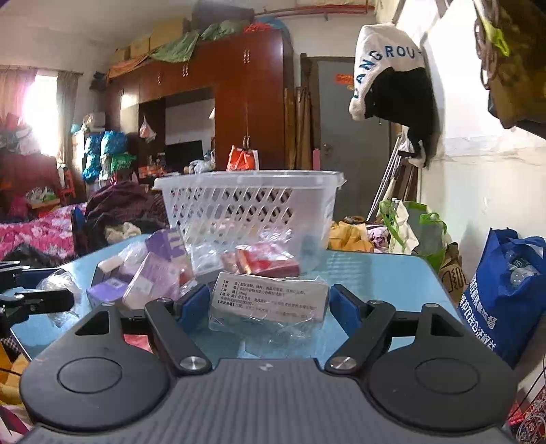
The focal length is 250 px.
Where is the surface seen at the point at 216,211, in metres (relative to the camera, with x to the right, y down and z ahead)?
(-0.072, -0.022, 0.340)

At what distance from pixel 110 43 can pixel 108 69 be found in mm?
477

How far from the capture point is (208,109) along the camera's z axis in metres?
2.95

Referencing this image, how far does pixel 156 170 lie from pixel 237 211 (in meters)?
3.11

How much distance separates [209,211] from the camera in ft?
1.13

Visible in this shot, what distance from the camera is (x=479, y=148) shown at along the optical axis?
0.63m

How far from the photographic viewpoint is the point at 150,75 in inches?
102.07

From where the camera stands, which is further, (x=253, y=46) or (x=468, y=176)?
(x=253, y=46)

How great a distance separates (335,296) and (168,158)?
134.71 inches

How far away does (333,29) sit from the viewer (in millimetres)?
2343

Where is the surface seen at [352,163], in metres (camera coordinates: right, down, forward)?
(0.880, -0.692, 2.565)

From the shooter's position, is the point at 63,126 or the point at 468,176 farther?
the point at 63,126

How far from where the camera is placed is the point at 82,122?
2.81 metres

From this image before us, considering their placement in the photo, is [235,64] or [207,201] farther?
[235,64]

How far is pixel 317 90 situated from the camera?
2498mm

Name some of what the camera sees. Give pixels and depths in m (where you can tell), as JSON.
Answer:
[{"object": "blue shopping bag", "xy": [505, 290]}, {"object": "basket", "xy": [249, 205], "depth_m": 0.317}, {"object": "red box", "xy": [266, 263], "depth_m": 0.201}, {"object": "clear bag", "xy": [270, 299]}]

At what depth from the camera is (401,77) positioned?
1.03 m

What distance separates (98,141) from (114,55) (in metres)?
1.55
